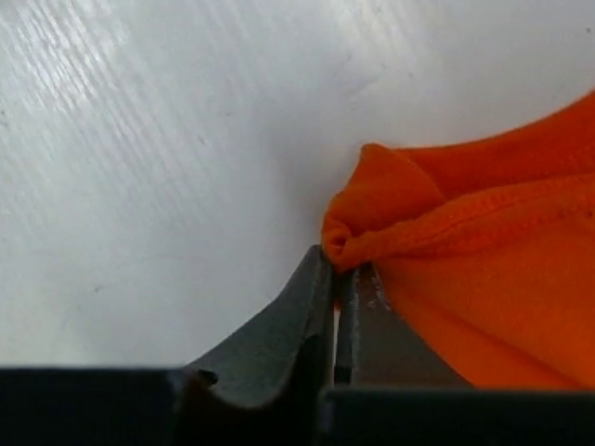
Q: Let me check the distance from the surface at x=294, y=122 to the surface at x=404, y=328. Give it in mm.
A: about 83 millimetres
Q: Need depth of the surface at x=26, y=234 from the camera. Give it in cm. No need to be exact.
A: about 17 centimetres
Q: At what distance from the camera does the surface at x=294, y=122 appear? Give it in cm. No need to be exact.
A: about 17 centimetres
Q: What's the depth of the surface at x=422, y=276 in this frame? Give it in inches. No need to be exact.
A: about 7 inches
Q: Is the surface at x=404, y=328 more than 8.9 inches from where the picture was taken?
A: no
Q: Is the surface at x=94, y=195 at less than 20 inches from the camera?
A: yes
